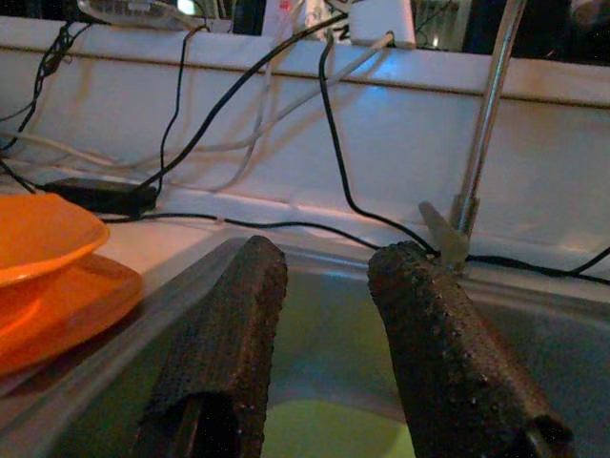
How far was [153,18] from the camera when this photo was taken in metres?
0.422

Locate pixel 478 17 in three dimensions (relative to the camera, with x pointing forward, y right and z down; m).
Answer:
(0.466, 0.218, -0.259)

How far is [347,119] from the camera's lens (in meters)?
0.432

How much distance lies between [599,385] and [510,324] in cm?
9.0

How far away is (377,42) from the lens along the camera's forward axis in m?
0.374

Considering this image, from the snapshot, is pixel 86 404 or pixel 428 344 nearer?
pixel 428 344

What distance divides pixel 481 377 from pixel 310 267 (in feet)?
1.126

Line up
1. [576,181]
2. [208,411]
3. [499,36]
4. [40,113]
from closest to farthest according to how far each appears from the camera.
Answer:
[208,411], [499,36], [576,181], [40,113]

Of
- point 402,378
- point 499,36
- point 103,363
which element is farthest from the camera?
point 499,36

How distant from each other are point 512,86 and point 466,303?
1.282 ft

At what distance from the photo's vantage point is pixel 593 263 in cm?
42.0

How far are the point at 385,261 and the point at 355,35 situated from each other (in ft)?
1.187

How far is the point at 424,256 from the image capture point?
91 mm

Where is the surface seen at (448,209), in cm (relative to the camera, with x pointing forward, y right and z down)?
(43.6, 16.7, -1.9)

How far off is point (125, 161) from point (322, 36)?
304 mm

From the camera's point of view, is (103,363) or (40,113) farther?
(40,113)

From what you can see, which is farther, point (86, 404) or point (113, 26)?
point (113, 26)

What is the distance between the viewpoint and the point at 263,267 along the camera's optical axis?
84 millimetres

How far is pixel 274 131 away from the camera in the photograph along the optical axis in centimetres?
45.3

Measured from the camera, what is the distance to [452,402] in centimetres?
6.2

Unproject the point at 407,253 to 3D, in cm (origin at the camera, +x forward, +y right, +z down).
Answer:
(9.3, 2.5, 0.7)

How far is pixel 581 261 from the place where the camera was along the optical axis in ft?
1.402

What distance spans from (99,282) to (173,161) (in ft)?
0.614
